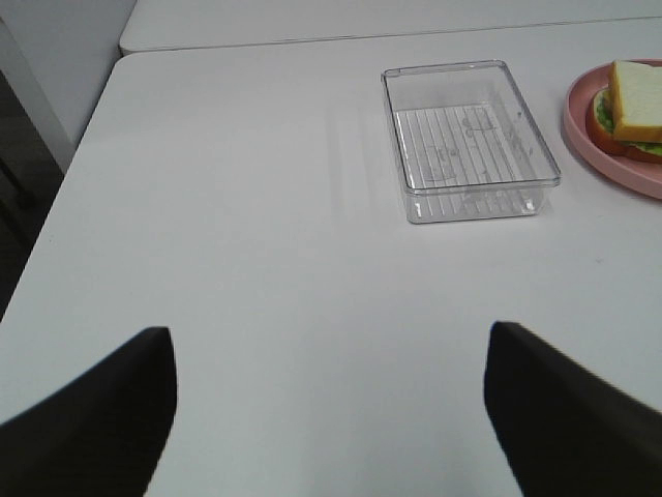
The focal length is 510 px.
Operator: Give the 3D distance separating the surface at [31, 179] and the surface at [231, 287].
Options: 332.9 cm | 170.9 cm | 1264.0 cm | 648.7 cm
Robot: 170.9 cm
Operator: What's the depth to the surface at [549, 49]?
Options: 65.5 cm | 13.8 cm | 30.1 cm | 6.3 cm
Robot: 65.5 cm
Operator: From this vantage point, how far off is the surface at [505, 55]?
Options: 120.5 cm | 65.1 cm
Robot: 65.1 cm
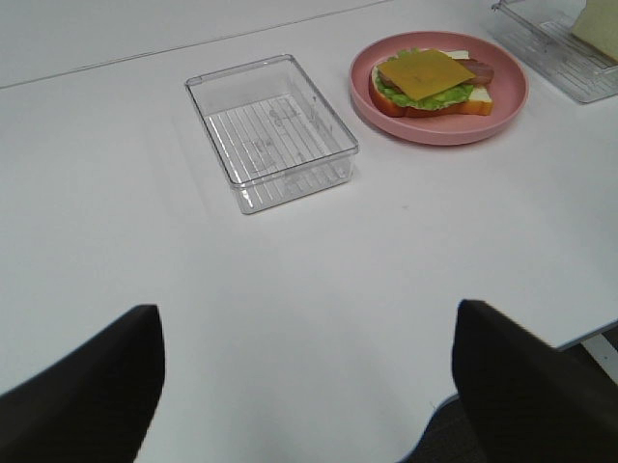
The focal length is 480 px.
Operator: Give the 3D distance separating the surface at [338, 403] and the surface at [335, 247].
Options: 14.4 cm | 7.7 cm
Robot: 14.4 cm
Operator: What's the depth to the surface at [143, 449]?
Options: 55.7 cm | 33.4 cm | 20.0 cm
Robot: 33.4 cm
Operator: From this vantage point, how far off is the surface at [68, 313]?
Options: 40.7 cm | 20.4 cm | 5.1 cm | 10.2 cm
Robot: 40.7 cm
